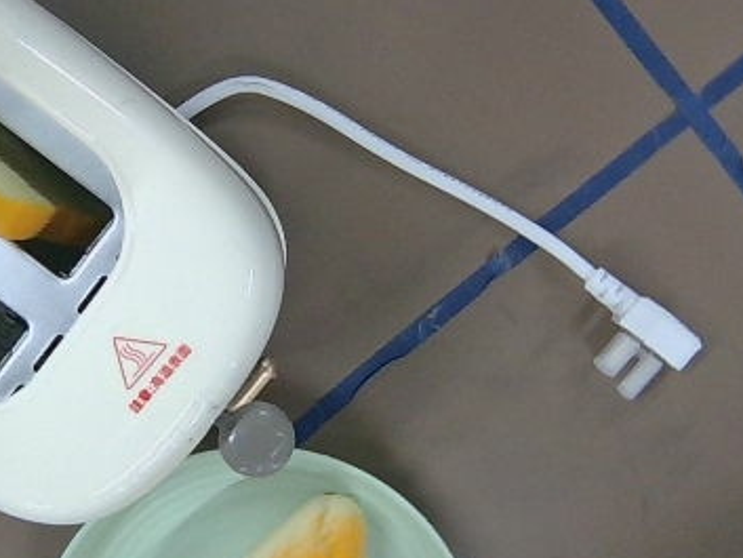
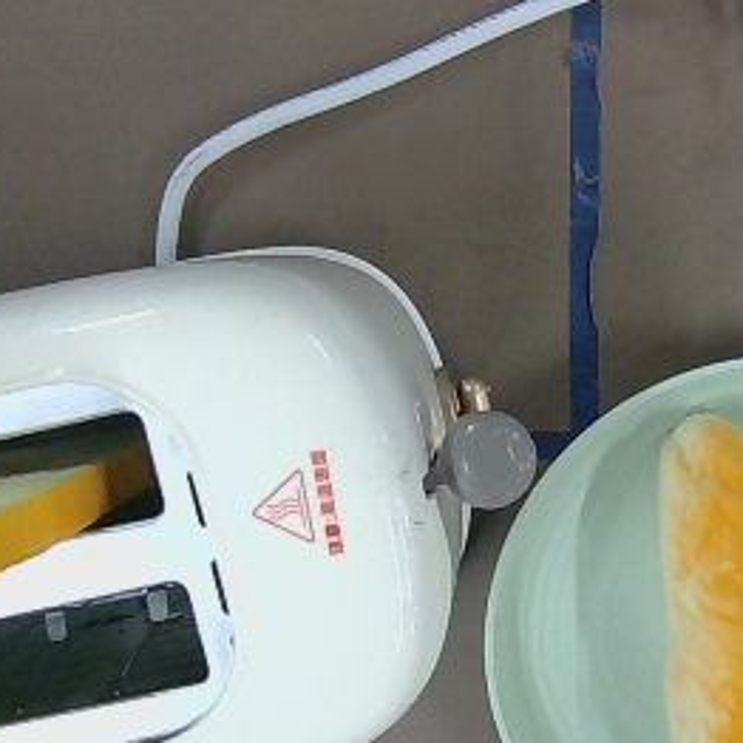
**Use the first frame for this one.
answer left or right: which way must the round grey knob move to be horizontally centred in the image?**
Right

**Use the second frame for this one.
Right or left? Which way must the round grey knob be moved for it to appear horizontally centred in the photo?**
Left

